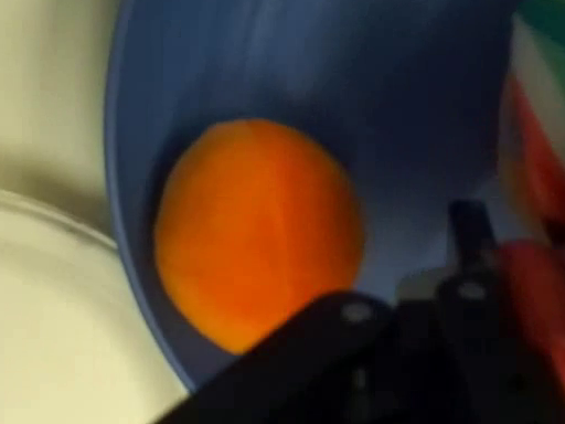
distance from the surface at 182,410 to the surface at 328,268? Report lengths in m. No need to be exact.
0.10 m
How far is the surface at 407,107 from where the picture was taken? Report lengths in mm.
232 mm
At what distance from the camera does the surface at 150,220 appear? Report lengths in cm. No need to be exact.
20 cm
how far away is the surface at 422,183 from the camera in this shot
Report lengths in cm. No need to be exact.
24 cm
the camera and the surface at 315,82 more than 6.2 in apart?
yes
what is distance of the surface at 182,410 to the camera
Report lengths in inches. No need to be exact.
4 in
